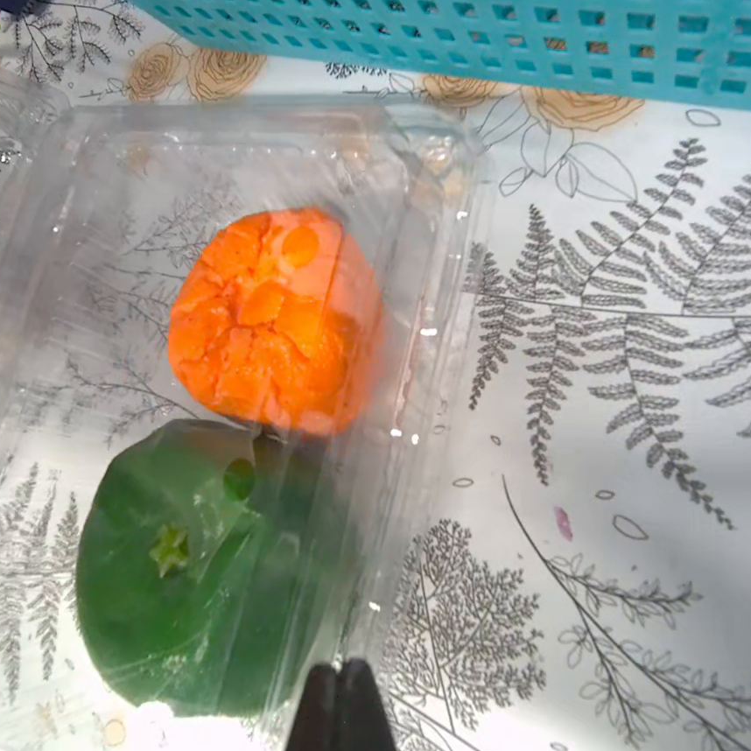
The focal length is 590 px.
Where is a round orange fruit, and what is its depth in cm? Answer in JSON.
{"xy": [273, 336], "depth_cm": 15.7}
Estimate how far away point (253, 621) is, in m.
0.143
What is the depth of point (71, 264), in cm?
26.2
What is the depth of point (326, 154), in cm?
21.9
